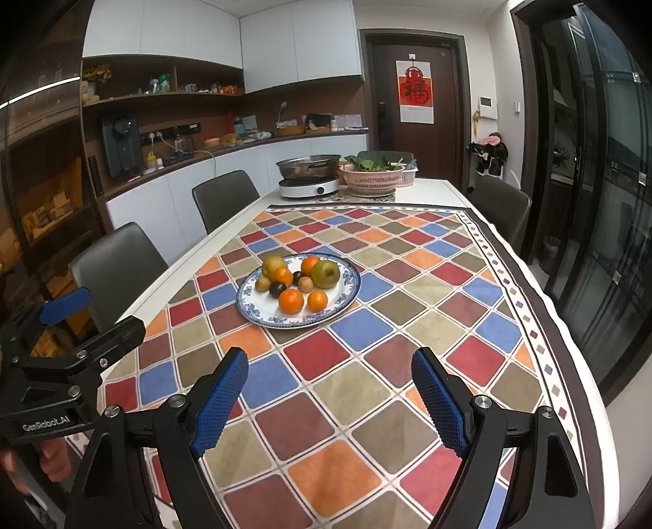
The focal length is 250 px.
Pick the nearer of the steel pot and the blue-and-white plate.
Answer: the blue-and-white plate
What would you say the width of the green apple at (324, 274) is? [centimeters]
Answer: around 5.1 cm
